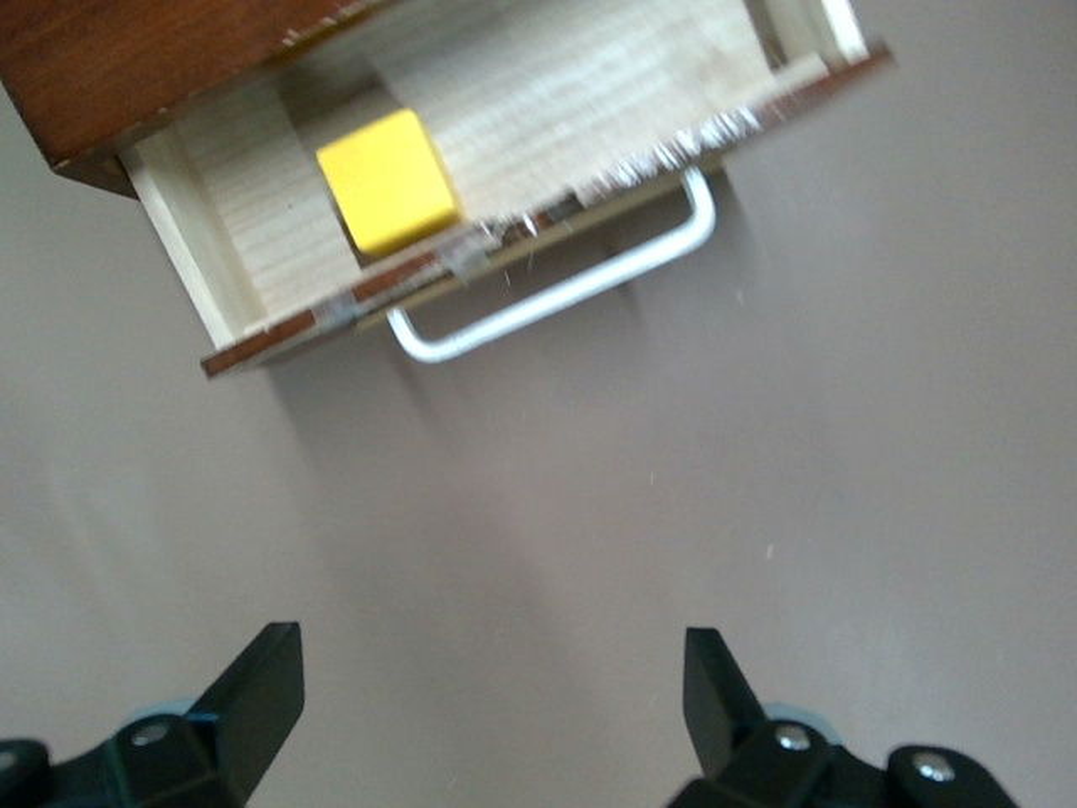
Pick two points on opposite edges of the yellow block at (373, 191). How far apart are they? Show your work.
Actual size: about 5.1 cm
Endpoints: (338, 208), (439, 161)
Size in the image = sqrt((439 - 338)^2 + (208 - 161)^2) = 111 px
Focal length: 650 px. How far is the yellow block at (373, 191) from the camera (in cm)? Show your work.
Distance = focal length * actual size / size in the image = 650 * 5.1 / 111 = 29.9 cm
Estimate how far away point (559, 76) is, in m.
0.34
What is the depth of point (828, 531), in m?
0.48
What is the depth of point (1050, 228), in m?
0.45
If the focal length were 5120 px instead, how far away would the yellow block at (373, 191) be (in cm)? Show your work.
Distance = focal length * actual size / size in the image = 5120 * 5.1 / 111 = 235.2 cm
